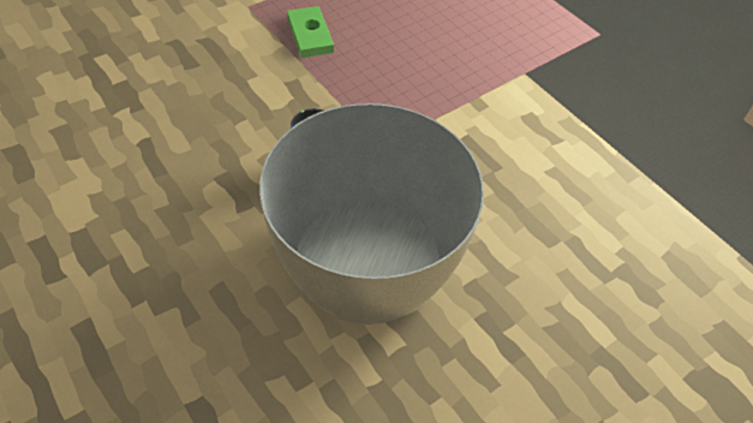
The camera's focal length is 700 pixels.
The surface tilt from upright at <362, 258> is 90°.
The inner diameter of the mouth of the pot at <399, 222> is 16.9 centimeters.
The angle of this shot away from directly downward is 37°.
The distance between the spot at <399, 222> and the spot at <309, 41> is 26.4 centimeters.
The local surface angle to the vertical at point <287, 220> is 16°.
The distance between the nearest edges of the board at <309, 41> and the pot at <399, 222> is 20.5 centimeters.
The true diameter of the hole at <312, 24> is 1.9 centimeters.
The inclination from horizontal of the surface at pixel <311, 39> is 0°.
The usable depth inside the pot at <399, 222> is 10.6 centimeters.
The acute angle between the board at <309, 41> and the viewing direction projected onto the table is 20°.
